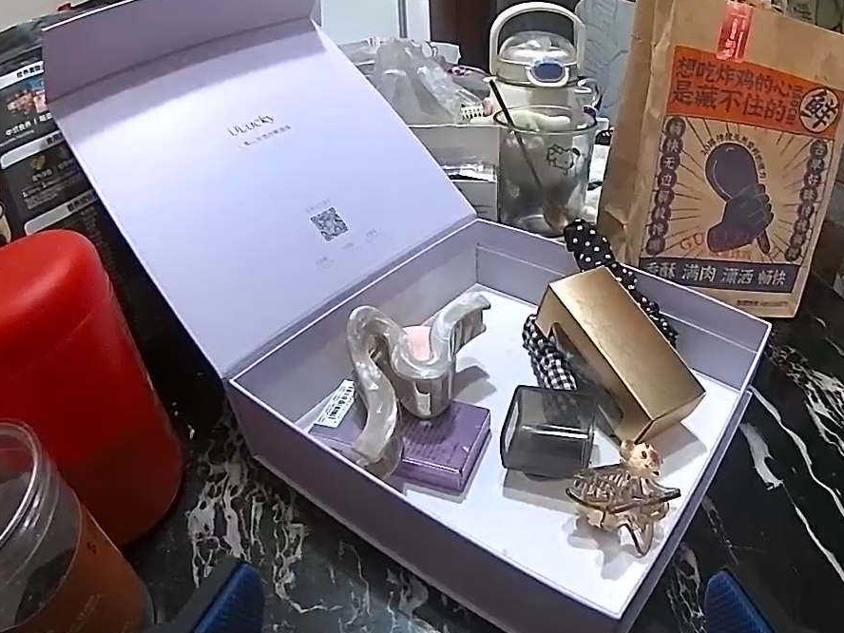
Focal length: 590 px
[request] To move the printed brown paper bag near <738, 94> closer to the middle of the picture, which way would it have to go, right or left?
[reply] left
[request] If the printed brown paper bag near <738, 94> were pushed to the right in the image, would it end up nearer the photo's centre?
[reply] no
